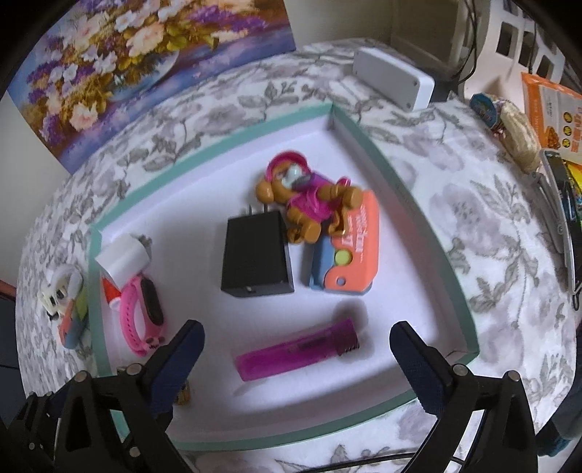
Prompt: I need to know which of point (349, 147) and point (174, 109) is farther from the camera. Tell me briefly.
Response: Point (174, 109), by depth.

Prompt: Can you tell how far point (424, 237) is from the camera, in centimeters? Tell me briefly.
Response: It's 13.0 centimetres away.

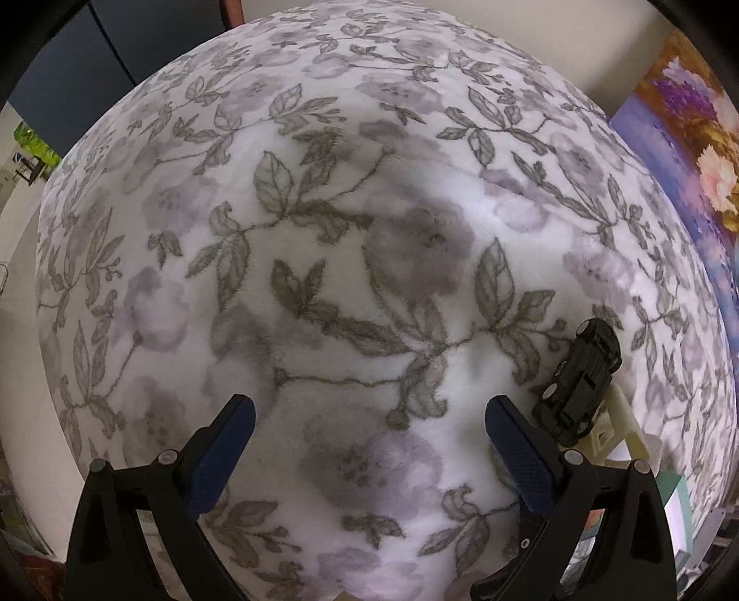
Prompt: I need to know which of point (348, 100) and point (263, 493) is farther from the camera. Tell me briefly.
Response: Point (348, 100), by depth.

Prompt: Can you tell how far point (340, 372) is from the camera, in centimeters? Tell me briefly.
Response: It's 13.4 centimetres away.

